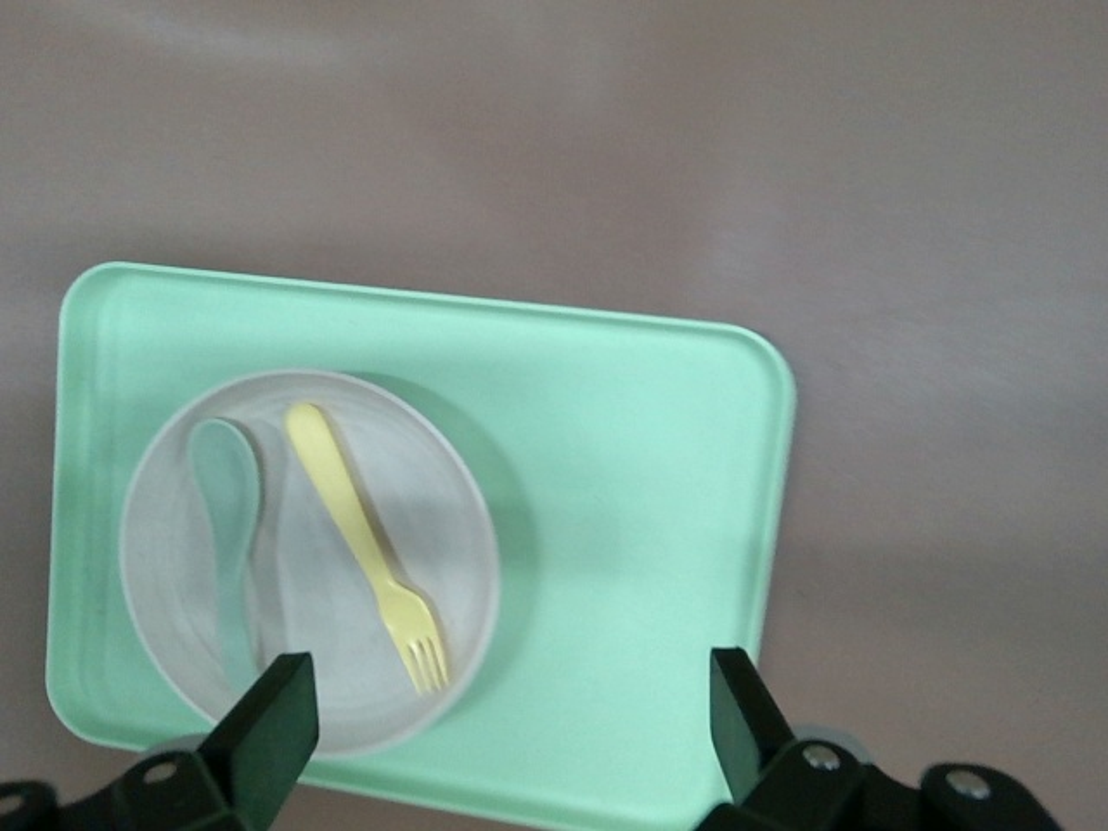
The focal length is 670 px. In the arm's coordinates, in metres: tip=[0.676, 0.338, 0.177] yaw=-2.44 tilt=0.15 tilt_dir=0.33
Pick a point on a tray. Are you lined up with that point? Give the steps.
Tray: at (620, 440)
Spot straight below the gripper: (582, 515)
Gap right in the picture ≈ 0.020 m
Gap up in the picture ≈ 0.037 m
Picture right, in the arm's axes = (cos(yaw), sin(yaw)) = (cos(-2.44), sin(-2.44)) = (-0.764, -0.645)
Picture up, in the arm's axes = (-sin(yaw), cos(yaw)) = (0.645, -0.764)
Move = gap right × picture right + gap up × picture up = 0.020 × (-0.764, -0.645) + 0.037 × (0.645, -0.764) = (0.009, -0.041) m
Goal = tip + move = (0.676, 0.338) + (0.009, -0.041) = (0.685, 0.297) m
Length of the move = √(0.009² + (-0.041)²) = 0.042 m
Lined up (within 0.02 m)? 0.042 ≥ 0.02, so no
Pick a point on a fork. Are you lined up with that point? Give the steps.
Fork: at (409, 622)
Spot straight below the gripper: (582, 515)
Gap right in the picture ≈ -0.088 m
Gap up in the picture ≈ -0.055 m
Picture right, in the arm's axes = (cos(yaw), sin(yaw)) = (cos(-2.44), sin(-2.44)) = (-0.764, -0.645)
Picture up, in the arm's axes = (-sin(yaw), cos(yaw)) = (0.645, -0.764)
Move = gap right × picture right + gap up × picture up = -0.088 × (-0.764, -0.645) + (-0.055) × (0.645, -0.764) = (0.032, 0.099) m
Goal = tip + move = (0.676, 0.338) + (0.032, 0.099) = (0.708, 0.437) m
Length of the move = √(0.032² + 0.099²) = 0.104 m
Lined up (within 0.02 m)? 0.104 ≥ 0.02, so no
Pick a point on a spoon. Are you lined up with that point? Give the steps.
Spoon: at (220, 450)
Spot straight below the gripper: (582, 515)
Gap right in the picture ≈ -0.185 m
Gap up in the picture ≈ 0.034 m
Picture right, in the arm's axes = (cos(yaw), sin(yaw)) = (cos(-2.44), sin(-2.44)) = (-0.764, -0.645)
Picture up, in the arm's axes = (-sin(yaw), cos(yaw)) = (0.645, -0.764)
Move = gap right × picture right + gap up × picture up = -0.185 × (-0.764, -0.645) + 0.034 × (0.645, -0.764) = (0.163, 0.093) m
Goal = tip + move = (0.676, 0.338) + (0.163, 0.093) = (0.839, 0.431) m
Length of the move = √(0.163² + 0.093²) = 0.188 m
Lined up (within 0.02 m)? 0.188 ≥ 0.02, so no
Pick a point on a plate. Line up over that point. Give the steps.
Plate: at (309, 601)
Spot straight below the gripper: (582, 515)
Gap right in the picture ≈ -0.146 m
Gap up in the picture ≈ -0.048 m
Picture right, in the arm's axes = (cos(yaw), sin(yaw)) = (cos(-2.44), sin(-2.44)) = (-0.764, -0.645)
Picture up, in the arm's axes = (-sin(yaw), cos(yaw)) = (0.645, -0.764)
Move = gap right × picture right + gap up × picture up = -0.146 × (-0.764, -0.645) + (-0.048) × (0.645, -0.764) = (0.081, 0.131) m
Goal = tip + move = (0.676, 0.338) + (0.081, 0.131) = (0.757, 0.469) m
Length of the move = √(0.081² + 0.131²) = 0.154 m
Lined up before moving (within 0.02 m)? 0.154 ≥ 0.02, so no
